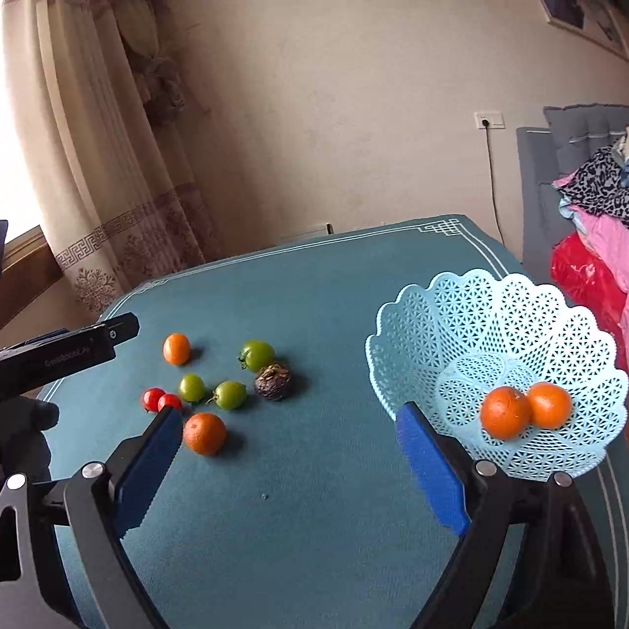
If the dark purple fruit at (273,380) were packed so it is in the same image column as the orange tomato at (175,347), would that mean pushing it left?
yes
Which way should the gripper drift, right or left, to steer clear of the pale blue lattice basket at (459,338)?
left
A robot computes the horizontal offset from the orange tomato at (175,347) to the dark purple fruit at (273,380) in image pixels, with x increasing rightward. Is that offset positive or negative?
positive
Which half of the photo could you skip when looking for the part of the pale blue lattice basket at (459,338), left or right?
left
